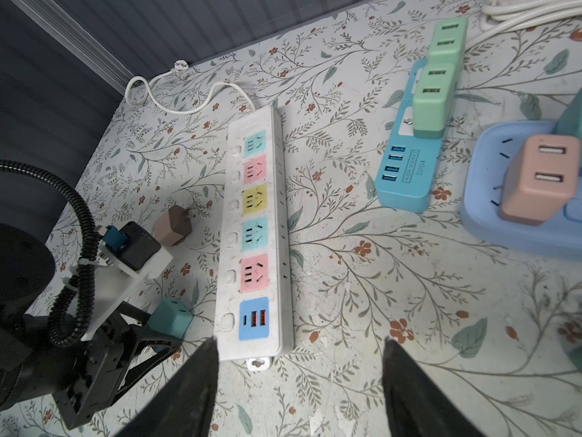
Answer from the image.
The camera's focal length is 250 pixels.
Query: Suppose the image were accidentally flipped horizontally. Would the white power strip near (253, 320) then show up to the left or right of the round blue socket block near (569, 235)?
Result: right
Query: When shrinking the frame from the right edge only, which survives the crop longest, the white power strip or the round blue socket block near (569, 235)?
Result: the white power strip
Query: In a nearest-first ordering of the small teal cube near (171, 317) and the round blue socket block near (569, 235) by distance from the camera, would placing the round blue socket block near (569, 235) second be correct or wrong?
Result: wrong
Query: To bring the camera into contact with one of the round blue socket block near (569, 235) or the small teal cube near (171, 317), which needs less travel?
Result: the round blue socket block
